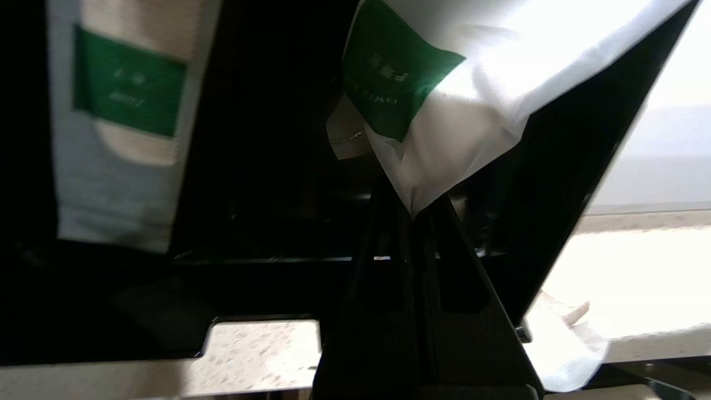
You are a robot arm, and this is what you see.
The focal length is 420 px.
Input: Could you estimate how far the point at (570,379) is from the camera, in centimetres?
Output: I'd estimate 21.9 centimetres.
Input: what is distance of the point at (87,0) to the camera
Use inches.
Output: Maybe 4.2 inches.
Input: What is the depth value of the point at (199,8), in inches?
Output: I'd estimate 4.4 inches.
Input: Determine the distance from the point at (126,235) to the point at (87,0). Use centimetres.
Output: It comes to 9.2 centimetres.
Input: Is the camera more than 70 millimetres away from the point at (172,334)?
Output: Yes
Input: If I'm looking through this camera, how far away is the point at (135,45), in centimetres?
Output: Approximately 11.5 centimetres.
